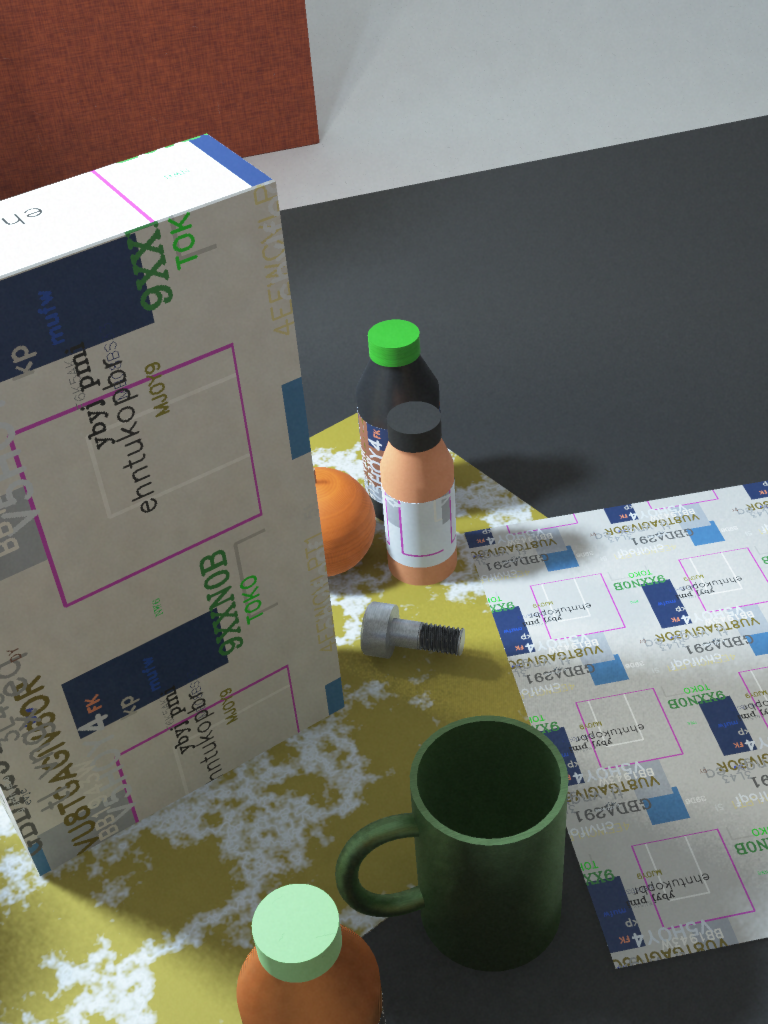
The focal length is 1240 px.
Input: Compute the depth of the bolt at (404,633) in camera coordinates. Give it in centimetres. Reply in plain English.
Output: In this image, the depth of the bolt at (404,633) is roughly 68.4cm.
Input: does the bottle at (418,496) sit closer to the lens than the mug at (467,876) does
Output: no
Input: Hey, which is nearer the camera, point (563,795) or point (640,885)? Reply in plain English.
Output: Looking at point (563,795) and point (640,885), what sits nearer the lens is point (563,795).
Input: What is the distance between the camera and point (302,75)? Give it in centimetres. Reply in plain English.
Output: Point (302,75) appears at a camera distance of 269.4cm.
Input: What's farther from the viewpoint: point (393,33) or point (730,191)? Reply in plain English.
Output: Ranking point (393,33) and point (730,191) by depth, the farther comes out as point (393,33).
